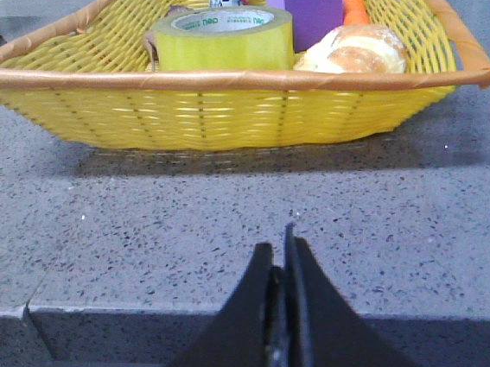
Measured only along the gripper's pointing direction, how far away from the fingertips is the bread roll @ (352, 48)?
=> About 200 millimeters.
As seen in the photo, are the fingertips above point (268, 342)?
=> Yes.
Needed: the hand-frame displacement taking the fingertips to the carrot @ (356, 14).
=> Right by 74 millimeters, up by 56 millimeters and forward by 338 millimeters.
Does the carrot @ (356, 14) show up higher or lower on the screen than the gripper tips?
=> Higher.
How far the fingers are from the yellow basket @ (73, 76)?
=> About 179 millimeters.
